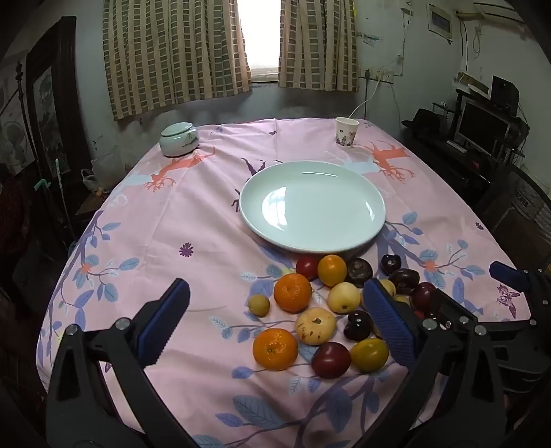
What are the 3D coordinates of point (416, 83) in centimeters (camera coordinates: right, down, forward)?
(98.7, -94.6, 101.1)

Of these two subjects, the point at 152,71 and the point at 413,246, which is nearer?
the point at 413,246

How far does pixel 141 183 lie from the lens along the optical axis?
486 mm

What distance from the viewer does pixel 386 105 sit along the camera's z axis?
114.0cm

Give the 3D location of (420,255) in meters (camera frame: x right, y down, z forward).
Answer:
(0.237, 0.060, 0.284)

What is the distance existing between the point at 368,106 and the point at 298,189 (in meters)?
1.13

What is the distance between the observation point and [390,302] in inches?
3.24

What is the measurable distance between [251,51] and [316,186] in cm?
108.9

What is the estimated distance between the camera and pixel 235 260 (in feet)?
0.99

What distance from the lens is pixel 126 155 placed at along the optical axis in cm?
120.5

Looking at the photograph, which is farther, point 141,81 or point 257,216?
point 141,81

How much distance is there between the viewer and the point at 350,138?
0.56 meters

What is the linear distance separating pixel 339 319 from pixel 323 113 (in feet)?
4.16

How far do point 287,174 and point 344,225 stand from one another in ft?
0.56

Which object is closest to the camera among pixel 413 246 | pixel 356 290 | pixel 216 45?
pixel 356 290

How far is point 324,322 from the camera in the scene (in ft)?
0.66

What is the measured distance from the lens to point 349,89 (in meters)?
0.99

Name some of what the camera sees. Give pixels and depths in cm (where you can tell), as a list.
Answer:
- monitor [480, 129]
- paper cup [346, 132]: 54.8 cm
- pale green plate [368, 192]: 38.0 cm
- lidded ceramic jar [178, 139]: 57.2 cm
